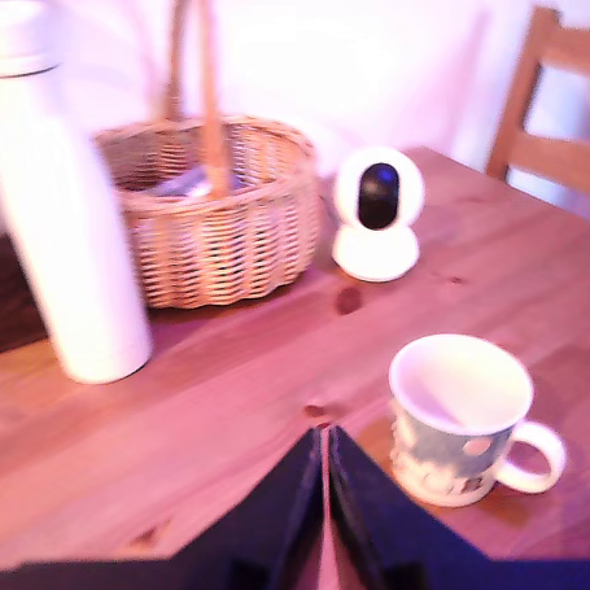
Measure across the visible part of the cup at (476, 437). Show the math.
True span ≈ 9.9 cm
Endpoints: (475, 338), (478, 499)
Span in the image = sqrt((478 - 475)^2 + (499 - 338)^2) = 161 px
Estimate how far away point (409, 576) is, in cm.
6.3
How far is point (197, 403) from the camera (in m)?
0.423
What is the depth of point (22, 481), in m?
0.375
